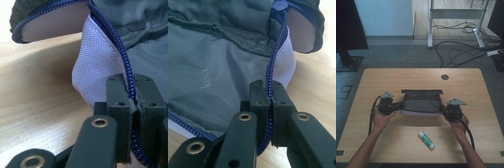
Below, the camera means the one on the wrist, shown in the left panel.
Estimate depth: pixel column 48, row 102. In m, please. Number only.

0.193

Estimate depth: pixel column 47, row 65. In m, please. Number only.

0.217

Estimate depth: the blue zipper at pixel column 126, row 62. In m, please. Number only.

0.109

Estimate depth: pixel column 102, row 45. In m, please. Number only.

0.129

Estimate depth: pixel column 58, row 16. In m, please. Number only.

0.160

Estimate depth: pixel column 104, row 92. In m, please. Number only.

0.139

